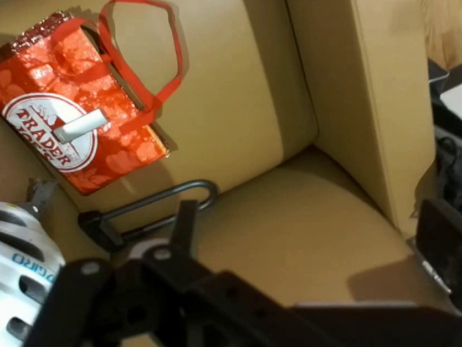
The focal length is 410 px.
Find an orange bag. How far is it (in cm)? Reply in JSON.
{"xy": [46, 83], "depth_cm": 66.7}
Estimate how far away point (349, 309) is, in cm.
9.7
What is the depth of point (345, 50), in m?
0.596
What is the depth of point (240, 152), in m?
0.866
